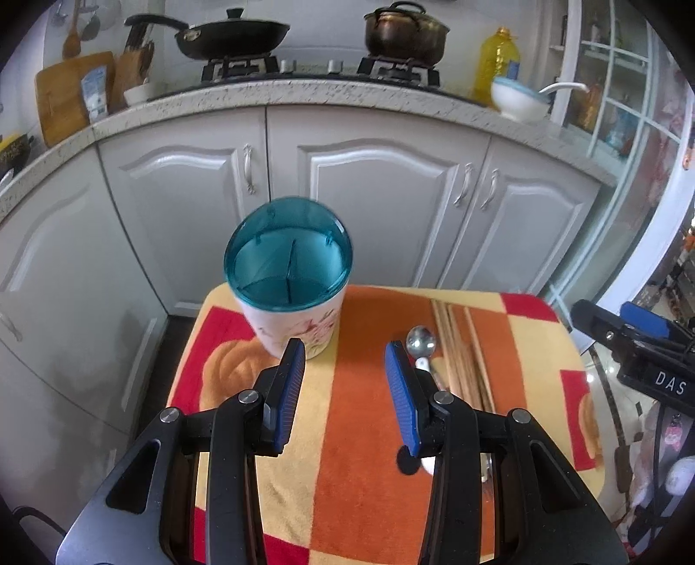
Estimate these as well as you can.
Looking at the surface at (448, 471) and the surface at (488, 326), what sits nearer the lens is the surface at (448, 471).
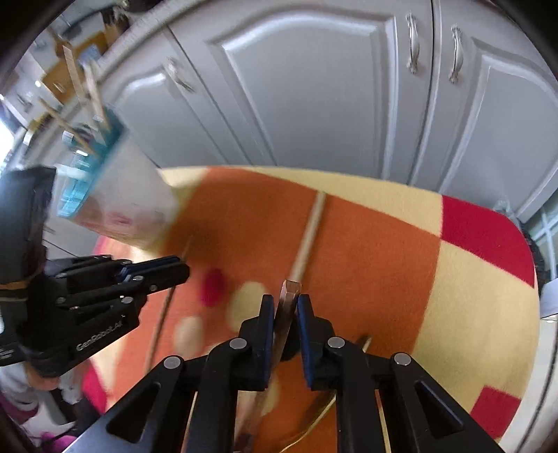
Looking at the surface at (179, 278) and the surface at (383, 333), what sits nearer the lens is the surface at (383, 333).
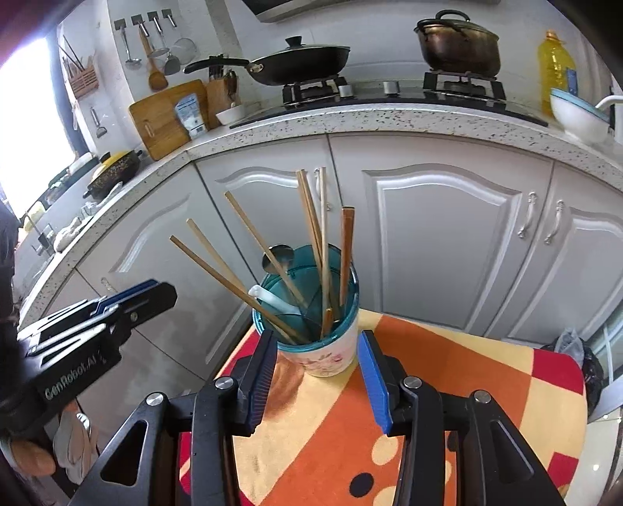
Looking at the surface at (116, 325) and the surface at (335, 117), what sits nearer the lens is the surface at (116, 325).
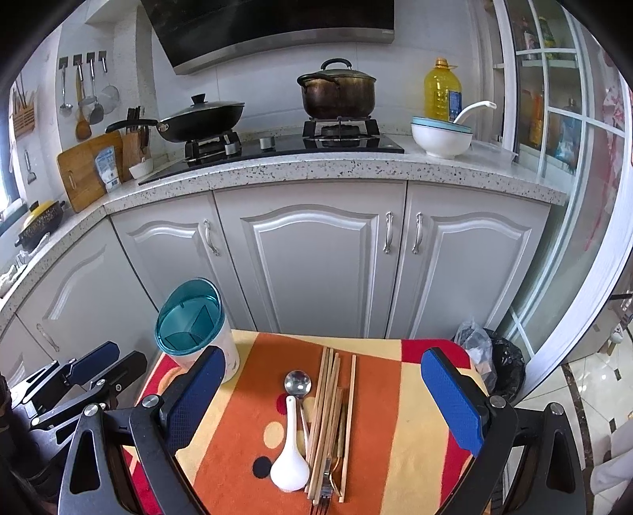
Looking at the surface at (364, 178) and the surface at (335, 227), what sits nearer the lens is the surface at (364, 178).
